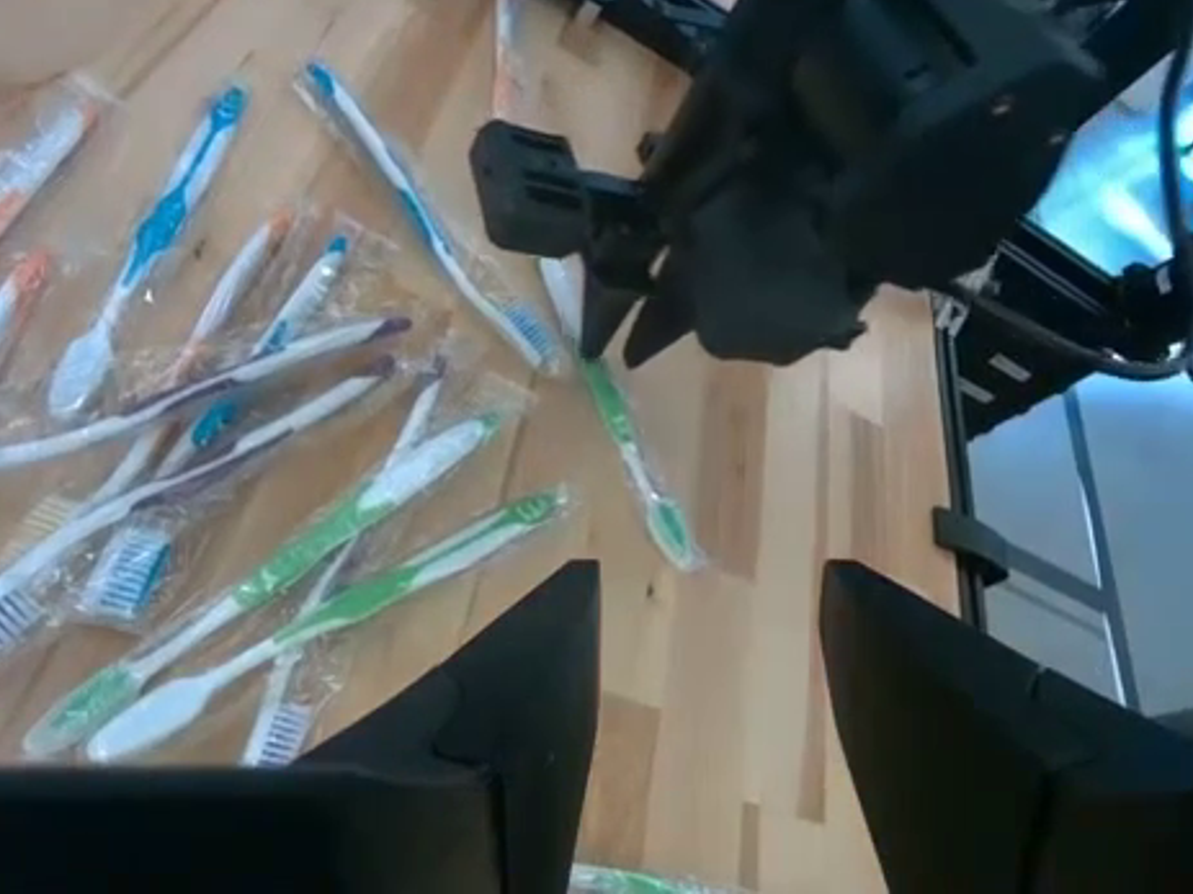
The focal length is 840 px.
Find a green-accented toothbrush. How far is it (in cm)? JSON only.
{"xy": [166, 712], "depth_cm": 25.3}
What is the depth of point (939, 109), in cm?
20.8
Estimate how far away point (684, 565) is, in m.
0.386
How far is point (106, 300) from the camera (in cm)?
30.3
